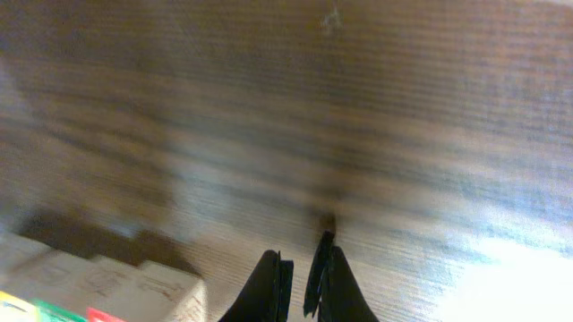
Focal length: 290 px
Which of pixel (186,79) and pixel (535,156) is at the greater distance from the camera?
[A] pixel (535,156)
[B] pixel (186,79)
B
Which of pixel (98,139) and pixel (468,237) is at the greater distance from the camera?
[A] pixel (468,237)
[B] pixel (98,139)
B
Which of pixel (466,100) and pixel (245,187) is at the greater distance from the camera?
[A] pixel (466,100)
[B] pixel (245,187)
B
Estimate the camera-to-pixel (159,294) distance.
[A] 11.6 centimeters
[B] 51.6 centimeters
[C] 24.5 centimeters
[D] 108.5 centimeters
A
